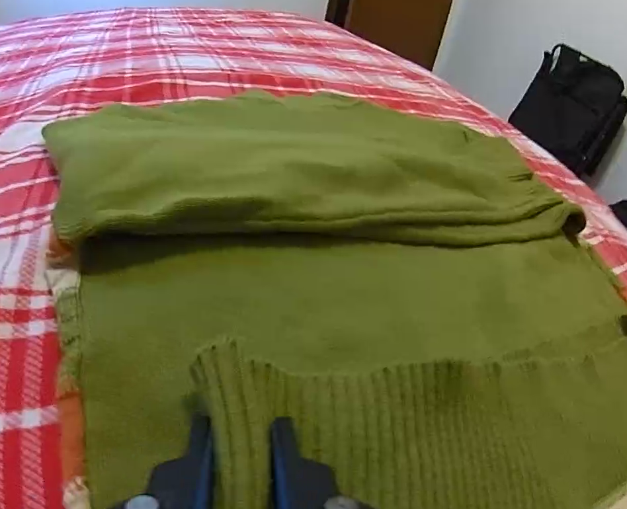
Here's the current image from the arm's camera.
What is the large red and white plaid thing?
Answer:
It looks like a cloth cover spread over a bed.
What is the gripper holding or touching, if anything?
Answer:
The gripper has its fingers around the ribbed edge of a green knit garment.
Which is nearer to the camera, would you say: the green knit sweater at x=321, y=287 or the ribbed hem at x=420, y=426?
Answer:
The ribbed hem
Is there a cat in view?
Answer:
No, there is no cat in view.
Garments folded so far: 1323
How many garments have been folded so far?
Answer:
1323 garments
